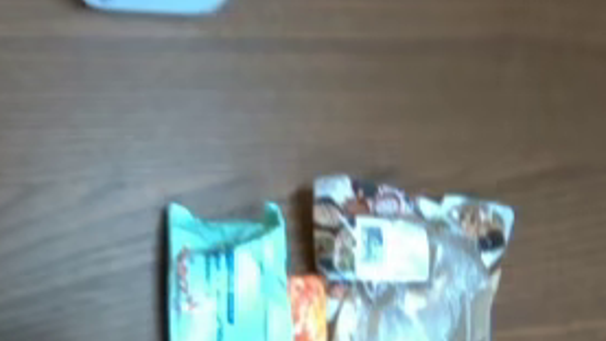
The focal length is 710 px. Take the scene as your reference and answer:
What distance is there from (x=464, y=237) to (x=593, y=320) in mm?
152

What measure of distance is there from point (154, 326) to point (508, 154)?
29.1cm

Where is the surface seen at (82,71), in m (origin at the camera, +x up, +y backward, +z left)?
(0.061, -0.433, 0.136)

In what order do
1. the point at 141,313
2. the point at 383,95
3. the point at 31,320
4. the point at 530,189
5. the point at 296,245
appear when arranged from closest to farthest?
the point at 31,320 → the point at 141,313 → the point at 296,245 → the point at 383,95 → the point at 530,189

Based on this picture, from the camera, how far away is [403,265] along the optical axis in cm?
45.3

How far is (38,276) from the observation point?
401mm

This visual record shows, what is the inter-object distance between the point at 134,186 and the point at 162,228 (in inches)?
1.23

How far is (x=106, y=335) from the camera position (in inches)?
16.17

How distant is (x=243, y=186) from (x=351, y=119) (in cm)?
9.2

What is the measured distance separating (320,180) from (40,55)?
18.8 centimetres

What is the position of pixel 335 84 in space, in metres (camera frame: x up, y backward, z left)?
(0.058, -0.500, -0.021)

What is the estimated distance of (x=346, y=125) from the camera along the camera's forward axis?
0.499m

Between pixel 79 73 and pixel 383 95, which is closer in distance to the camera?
pixel 79 73

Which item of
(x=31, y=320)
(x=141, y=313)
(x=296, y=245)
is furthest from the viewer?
(x=296, y=245)

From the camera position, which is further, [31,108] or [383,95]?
[383,95]

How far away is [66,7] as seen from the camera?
1.430 feet

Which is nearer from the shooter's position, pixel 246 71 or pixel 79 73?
pixel 79 73

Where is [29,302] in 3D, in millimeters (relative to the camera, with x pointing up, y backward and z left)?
(-77, -397, 161)

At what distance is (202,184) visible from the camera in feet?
1.480

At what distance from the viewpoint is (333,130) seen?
49.4 cm

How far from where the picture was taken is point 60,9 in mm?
434

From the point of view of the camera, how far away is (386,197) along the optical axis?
18.33 inches

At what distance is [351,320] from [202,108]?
16.5cm
